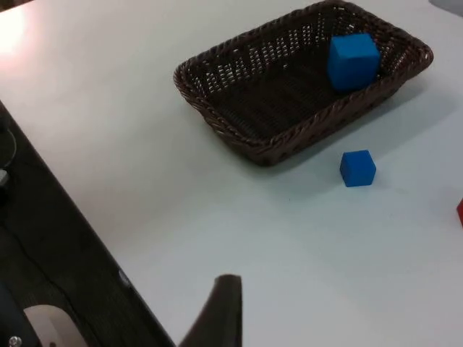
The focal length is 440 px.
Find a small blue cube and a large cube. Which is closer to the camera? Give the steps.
Small blue cube: at (357, 167), depth ≈ 49.5 cm
Large cube: at (353, 61), depth ≈ 56.4 cm
Depths: 49.5 < 56.4
Closer to the camera: small blue cube
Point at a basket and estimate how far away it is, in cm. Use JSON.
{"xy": [239, 136], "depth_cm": 48.6}
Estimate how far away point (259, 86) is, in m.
0.623
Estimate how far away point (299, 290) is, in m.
0.429
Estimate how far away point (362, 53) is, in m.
0.564
